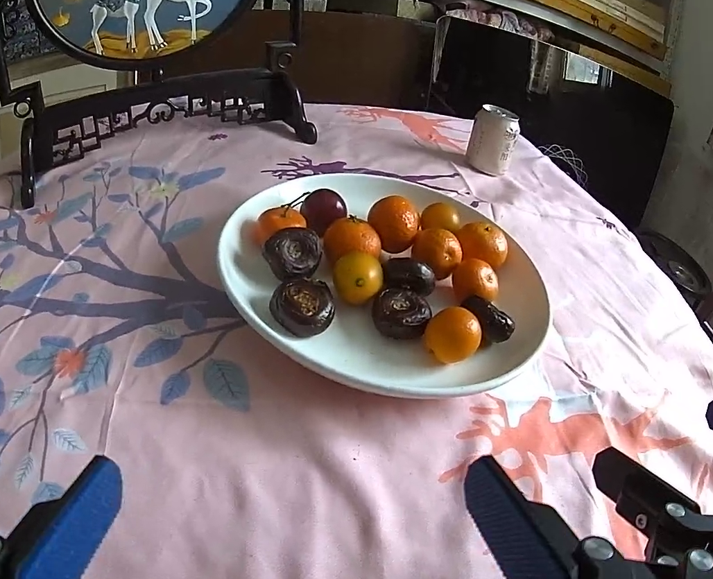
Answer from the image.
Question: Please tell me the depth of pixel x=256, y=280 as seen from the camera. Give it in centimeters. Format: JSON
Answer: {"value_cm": 30.2}

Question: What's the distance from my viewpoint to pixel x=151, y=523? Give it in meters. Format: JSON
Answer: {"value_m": 0.170}

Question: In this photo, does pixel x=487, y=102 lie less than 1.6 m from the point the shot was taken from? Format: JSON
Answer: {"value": true}

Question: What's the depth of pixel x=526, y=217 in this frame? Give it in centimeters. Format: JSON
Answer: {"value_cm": 46.9}

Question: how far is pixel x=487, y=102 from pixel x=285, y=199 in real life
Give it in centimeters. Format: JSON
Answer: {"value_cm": 104.9}

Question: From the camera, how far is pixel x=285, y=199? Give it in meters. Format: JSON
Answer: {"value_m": 0.367}

